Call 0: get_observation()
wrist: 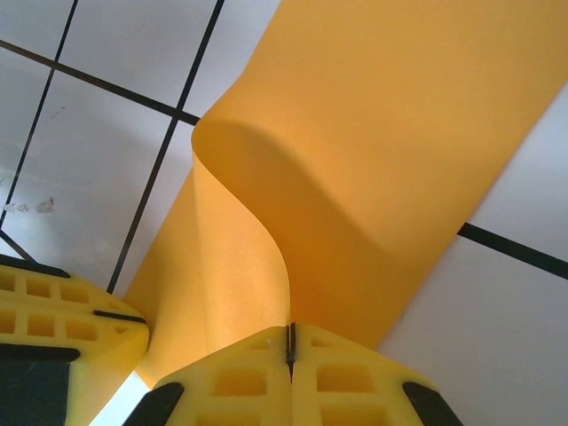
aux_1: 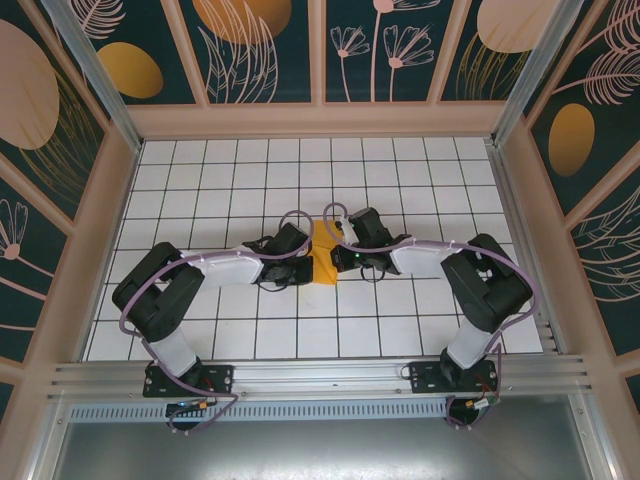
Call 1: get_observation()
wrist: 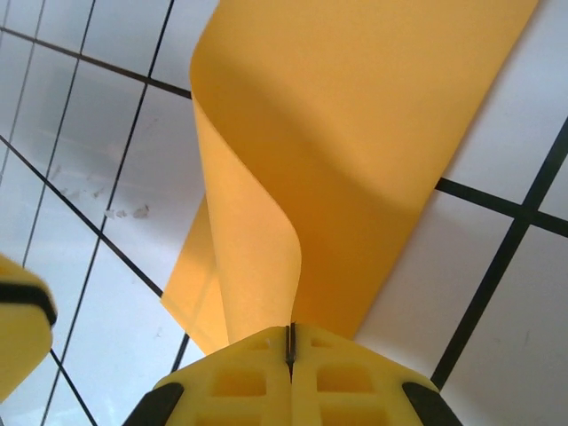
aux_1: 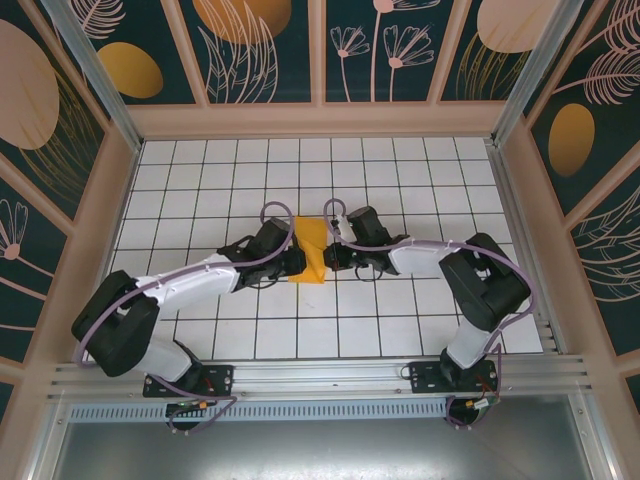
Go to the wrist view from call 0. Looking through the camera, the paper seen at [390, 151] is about 0.108 m away.
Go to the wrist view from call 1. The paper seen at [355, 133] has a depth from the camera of 0.122 m.
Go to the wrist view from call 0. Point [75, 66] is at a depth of 0.182 m.
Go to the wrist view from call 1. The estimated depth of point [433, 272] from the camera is 0.107 m.
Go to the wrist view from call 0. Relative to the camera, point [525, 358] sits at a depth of 0.089 m.
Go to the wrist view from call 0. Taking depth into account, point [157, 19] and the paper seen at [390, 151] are 0.125 m apart.
